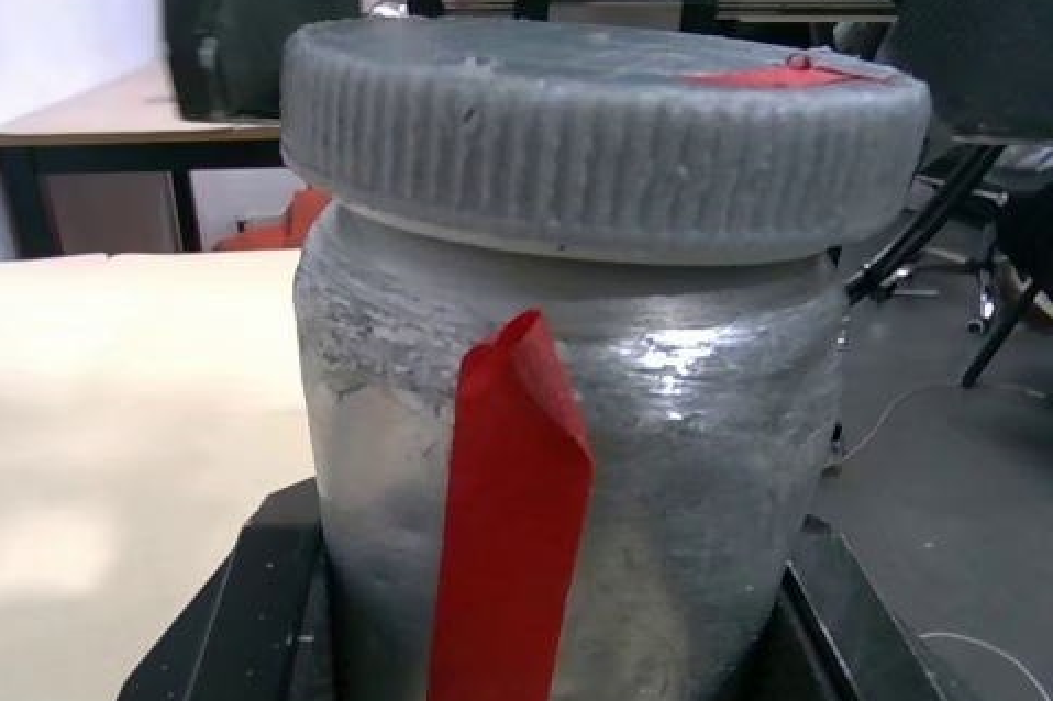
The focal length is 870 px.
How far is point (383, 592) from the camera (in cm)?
6.9
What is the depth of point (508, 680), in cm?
6.5
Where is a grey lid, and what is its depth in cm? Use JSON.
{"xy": [610, 157], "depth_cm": 5.4}
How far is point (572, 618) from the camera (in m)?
0.064
